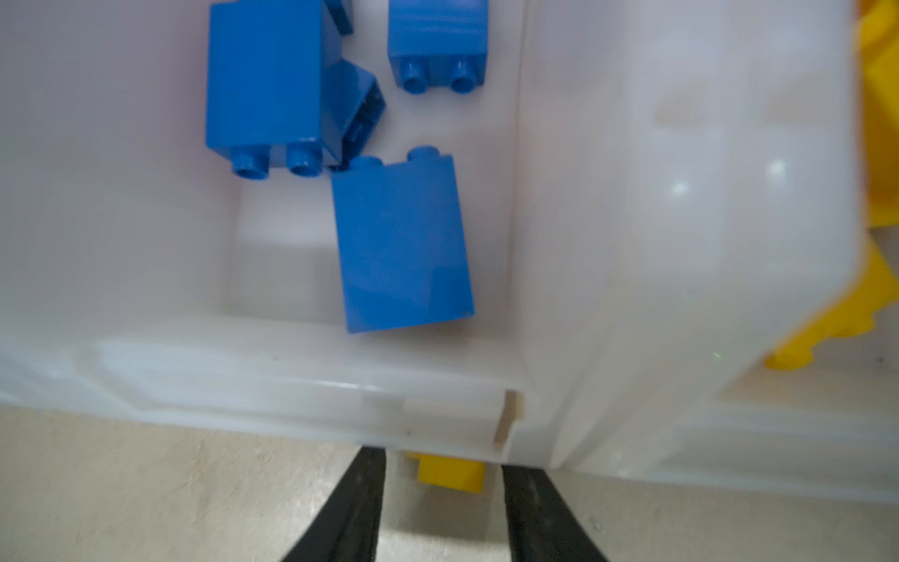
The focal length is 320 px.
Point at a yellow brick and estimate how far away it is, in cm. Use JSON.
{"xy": [450, 476], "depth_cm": 8.9}
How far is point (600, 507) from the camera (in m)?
0.104
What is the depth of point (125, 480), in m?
0.114
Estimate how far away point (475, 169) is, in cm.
10.9
